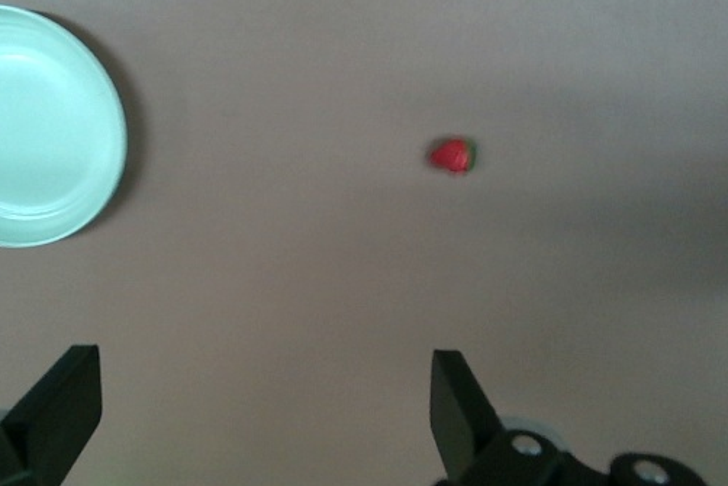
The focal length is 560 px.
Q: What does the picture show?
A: A robot's open black gripper is above a plain grey-brown surface with a small red strawberry and part of a pale turquoise plate on it.
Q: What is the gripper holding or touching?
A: Nothing; it's open and empty.
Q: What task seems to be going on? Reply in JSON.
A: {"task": "possibly picking up the strawberry and placing it on the plate"}
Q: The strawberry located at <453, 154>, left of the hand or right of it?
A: right
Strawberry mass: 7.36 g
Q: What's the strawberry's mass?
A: 7.36 g
